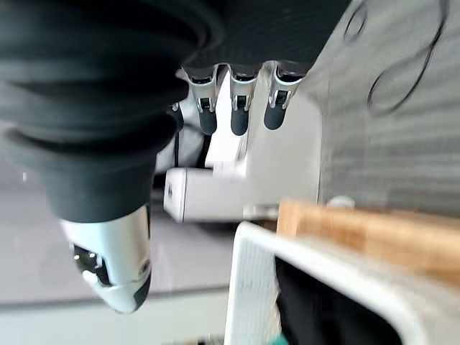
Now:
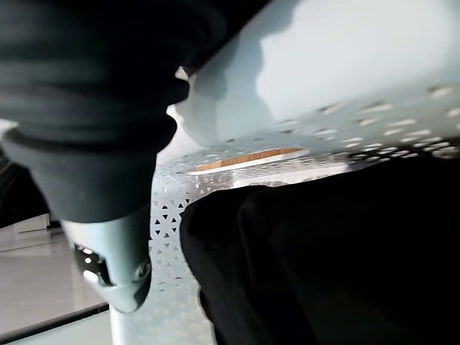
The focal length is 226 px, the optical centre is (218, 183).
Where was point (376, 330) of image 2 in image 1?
out of view
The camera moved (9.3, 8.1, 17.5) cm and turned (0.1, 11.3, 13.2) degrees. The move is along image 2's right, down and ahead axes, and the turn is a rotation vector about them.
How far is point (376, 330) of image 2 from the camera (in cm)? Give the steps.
Same point in image 1: out of view, so can't triangulate
Depth ≈ 7.6 cm
